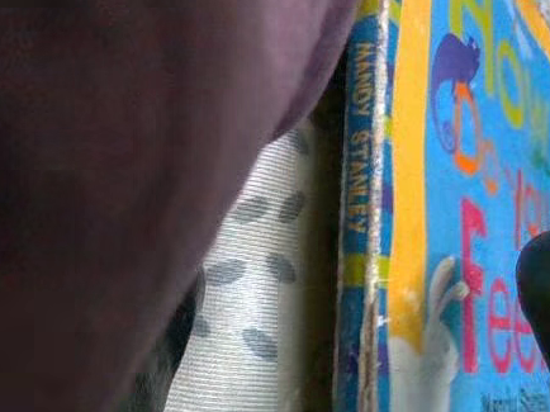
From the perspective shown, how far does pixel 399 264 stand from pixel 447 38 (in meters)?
0.071

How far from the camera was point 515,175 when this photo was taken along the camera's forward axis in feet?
0.568

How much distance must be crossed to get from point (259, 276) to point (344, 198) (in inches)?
0.94

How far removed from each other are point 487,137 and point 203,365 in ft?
0.371

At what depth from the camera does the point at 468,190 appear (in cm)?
14.0

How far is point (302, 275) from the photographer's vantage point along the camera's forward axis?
0.368 feet

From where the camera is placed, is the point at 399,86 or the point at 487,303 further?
the point at 487,303

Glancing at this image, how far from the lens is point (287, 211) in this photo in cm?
11.3

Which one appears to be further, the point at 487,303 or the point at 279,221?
the point at 487,303

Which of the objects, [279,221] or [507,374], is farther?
[507,374]

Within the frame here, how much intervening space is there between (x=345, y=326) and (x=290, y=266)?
0.020m

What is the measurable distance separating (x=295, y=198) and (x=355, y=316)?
0.102ft

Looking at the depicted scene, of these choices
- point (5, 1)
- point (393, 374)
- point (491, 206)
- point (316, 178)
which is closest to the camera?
point (5, 1)

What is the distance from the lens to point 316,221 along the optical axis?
0.117m

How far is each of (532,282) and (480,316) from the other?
0.050 meters

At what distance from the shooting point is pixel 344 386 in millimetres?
92

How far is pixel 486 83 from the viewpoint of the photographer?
0.163m

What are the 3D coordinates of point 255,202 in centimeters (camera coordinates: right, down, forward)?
(-0.4, -0.1, 10.8)

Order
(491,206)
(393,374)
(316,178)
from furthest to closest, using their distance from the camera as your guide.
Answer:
(491,206), (316,178), (393,374)

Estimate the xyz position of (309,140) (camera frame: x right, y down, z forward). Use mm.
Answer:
(8, -15, 119)

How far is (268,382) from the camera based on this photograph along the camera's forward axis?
103mm

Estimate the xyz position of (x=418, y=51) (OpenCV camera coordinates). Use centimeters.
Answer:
(3.5, -3.8, 12.5)

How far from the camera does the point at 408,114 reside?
117 mm
